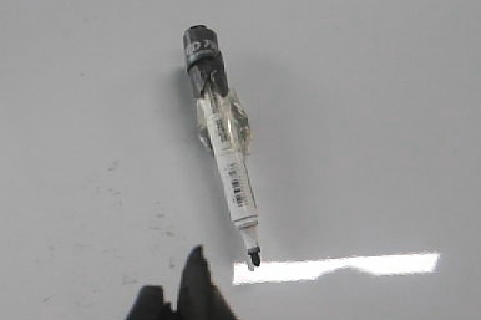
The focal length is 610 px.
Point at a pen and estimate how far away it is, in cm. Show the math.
Position in the image: (223, 126)
Edges: (190, 27), (257, 229)
Size in pixels = √((257 - 190)² + (229 - 27)²) = 213 px
Physical size ≈ 11.8 cm
Distance from the camera = focal length × physical size / size in pixels = 610 × 11.8 / 213 = 33.8 cm
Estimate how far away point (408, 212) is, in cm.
34.5
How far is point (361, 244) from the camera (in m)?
0.343
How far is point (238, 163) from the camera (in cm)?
33.2
